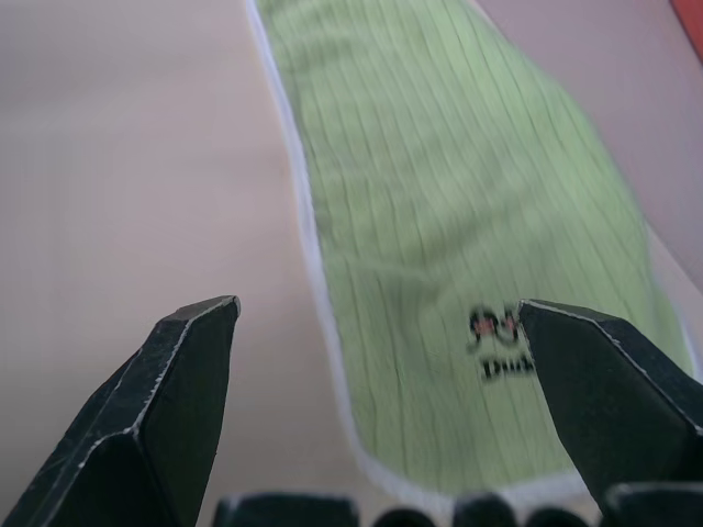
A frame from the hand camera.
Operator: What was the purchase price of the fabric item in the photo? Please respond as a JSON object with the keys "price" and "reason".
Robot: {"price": null, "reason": "The purchase price cannot be determined from the photo."}
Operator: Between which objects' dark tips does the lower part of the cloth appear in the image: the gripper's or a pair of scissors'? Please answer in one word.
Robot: Gripper's
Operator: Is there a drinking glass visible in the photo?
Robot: No, there is no drinking glass visible in the photo.
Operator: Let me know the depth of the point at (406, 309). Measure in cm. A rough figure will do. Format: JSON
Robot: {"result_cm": 21}
